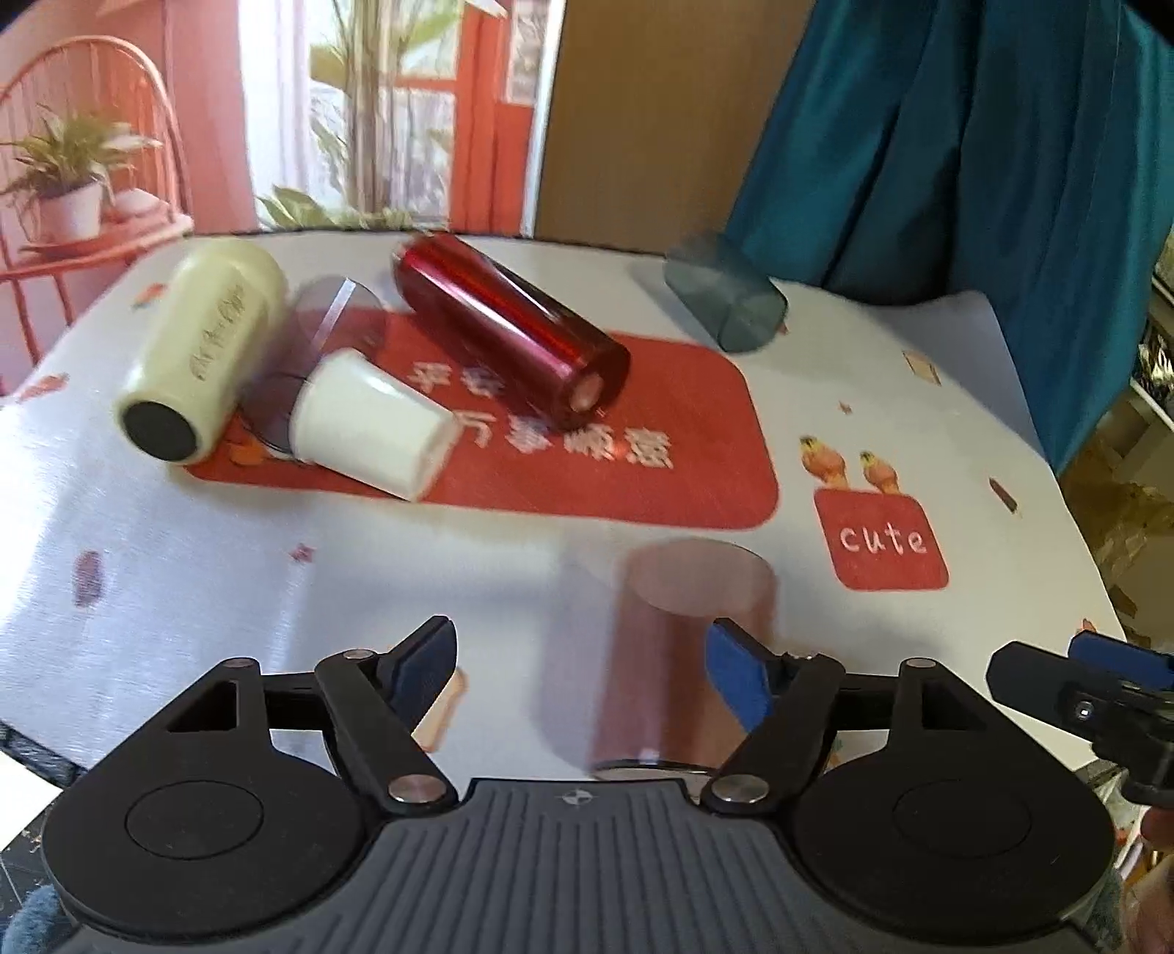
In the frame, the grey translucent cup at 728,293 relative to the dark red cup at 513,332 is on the right.
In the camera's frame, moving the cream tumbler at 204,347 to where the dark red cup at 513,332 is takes 170 mm right, 11 mm up and 58 mm forward.
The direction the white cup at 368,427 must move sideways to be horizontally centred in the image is right.
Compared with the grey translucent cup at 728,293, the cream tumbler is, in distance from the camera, closer.
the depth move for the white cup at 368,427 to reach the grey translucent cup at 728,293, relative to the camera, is farther
